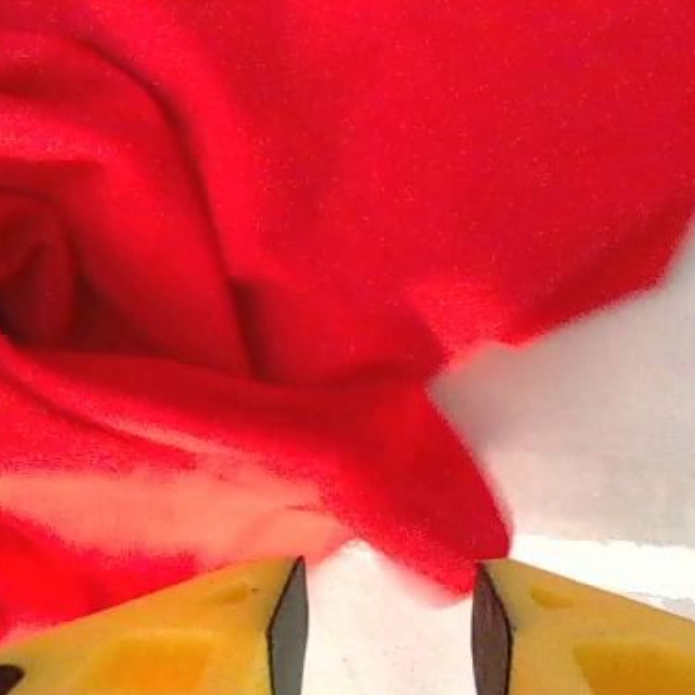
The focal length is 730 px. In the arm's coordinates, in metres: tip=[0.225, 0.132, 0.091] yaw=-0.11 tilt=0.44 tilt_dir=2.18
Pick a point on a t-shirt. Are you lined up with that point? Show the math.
T-shirt: at (258, 131)
Where the gripper would land: (488, 434)
Offset right in the picture ≈ -0.045 m
Offset up in the picture ≈ 0.067 m
Picture right, in the arm's axes = (cos(yaw), sin(yaw)) = (cos(-0.11), sin(-0.11)) = (0.994, -0.110)
Picture up, in the arm's axes = (-sin(yaw), cos(yaw)) = (0.110, 0.994)
Move = offset right * picture right + offset up * picture up = -0.045 * (0.994, -0.110) + 0.067 * (0.110, 0.994) = (-0.037, 0.072) m
New position = tip + move = (0.225, 0.132) + (-0.037, 0.072) = (0.188, 0.204) m
Length of the move = sqrt((-0.037)^2 + 0.072^2) = 0.081 m
Lined up (within 0.02 m)? 0.081 >= 0.02, so no
